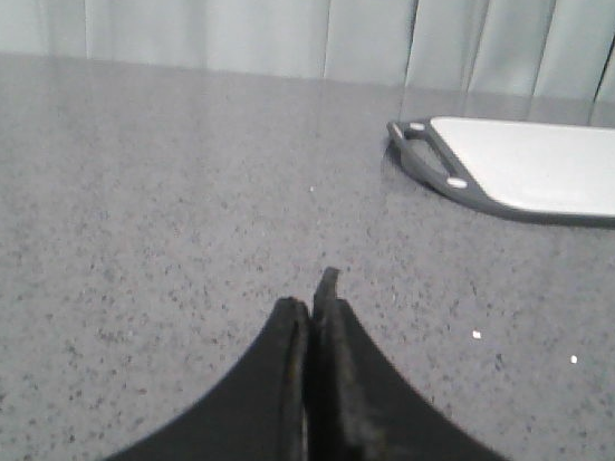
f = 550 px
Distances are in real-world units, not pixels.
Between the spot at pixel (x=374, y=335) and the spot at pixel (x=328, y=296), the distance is 142 mm.
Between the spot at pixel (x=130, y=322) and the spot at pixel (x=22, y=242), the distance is 99 mm.
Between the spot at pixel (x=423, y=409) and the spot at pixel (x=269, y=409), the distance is 22 mm.
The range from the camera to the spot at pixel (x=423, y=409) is 78 mm.
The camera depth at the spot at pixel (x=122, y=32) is 722 mm.
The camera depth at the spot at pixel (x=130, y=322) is 249 mm.
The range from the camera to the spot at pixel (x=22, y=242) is 303 mm.
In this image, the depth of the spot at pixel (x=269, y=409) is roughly 75 mm.
